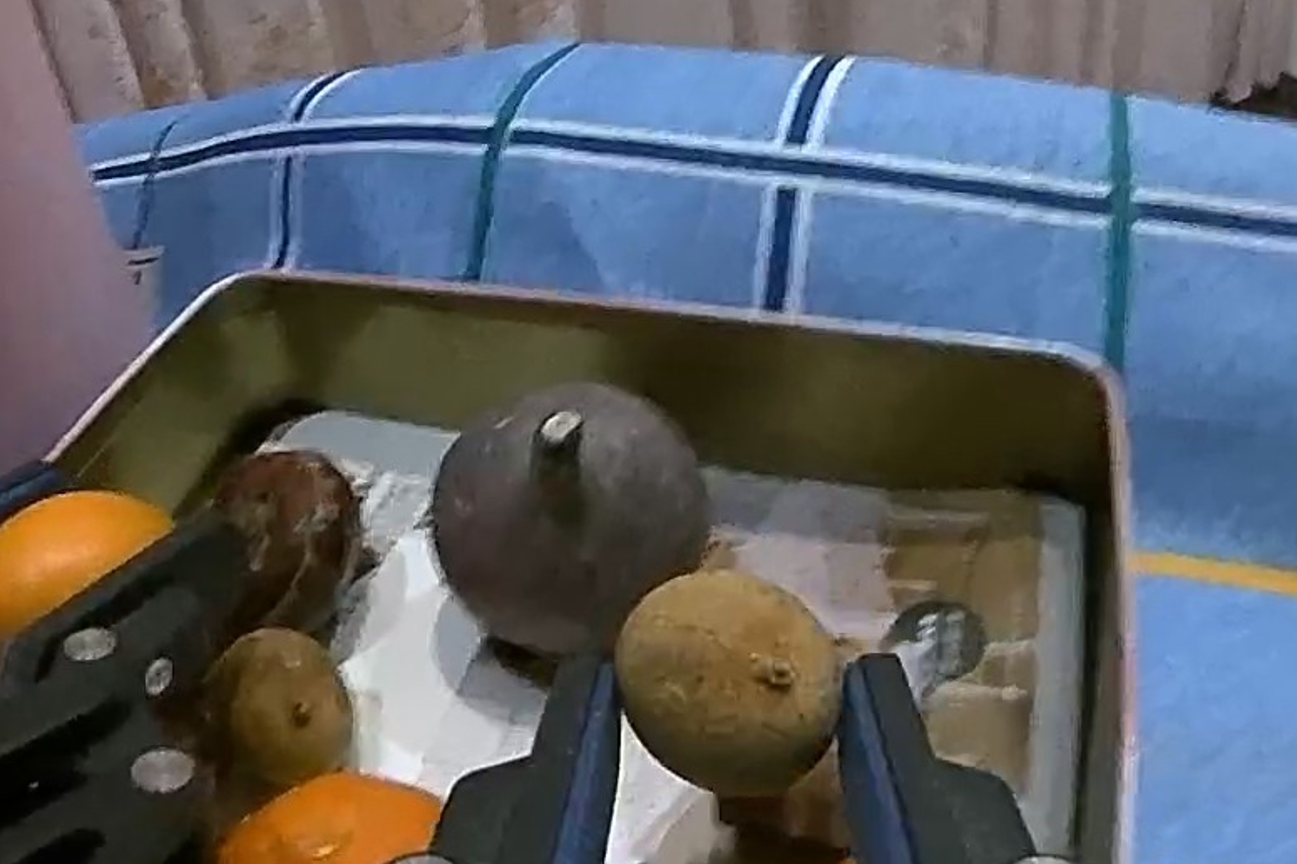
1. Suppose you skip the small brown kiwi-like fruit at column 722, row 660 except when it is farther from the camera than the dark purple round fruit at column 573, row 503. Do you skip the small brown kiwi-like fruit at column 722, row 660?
yes
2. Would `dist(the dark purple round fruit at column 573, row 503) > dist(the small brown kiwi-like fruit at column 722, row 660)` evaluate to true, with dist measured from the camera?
yes
